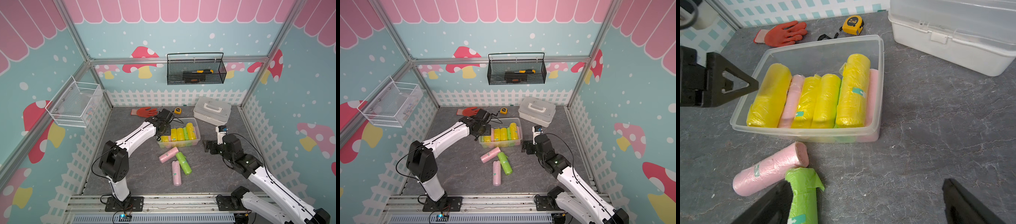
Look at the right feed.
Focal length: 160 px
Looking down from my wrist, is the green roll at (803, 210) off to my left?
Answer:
yes
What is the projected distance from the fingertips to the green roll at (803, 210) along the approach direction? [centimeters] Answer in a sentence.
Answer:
Looking down the gripper's axis, the fingertips are behind the green roll at (803, 210) by 9 centimeters.
